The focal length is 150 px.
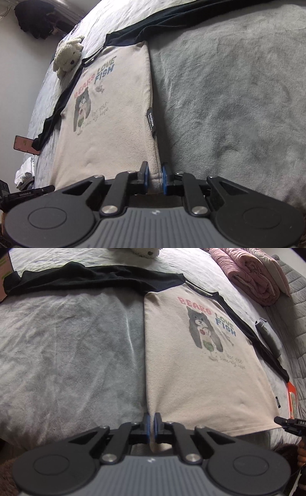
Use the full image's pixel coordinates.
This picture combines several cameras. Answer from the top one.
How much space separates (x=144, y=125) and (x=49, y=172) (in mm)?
465

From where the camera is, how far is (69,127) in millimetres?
397

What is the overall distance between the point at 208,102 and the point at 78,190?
6.47 inches

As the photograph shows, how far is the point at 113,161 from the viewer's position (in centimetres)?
21.6

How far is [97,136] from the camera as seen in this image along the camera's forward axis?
0.862 ft

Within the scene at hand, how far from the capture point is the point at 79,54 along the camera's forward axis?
1.982 feet

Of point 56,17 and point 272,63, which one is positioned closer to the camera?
point 272,63

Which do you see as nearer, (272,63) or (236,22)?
(272,63)

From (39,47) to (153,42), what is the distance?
2630mm

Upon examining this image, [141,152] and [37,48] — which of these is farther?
[37,48]

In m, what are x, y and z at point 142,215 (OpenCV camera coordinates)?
(-0.004, 0.036, 0.054)

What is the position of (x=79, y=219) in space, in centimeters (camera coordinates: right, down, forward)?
(-2.9, 3.7, 4.7)

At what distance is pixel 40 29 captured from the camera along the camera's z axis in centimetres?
159.7

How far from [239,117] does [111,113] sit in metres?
0.211

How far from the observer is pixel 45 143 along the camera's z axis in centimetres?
55.8

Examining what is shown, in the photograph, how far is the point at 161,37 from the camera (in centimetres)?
27.6

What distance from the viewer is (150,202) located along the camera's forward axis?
0.520 feet
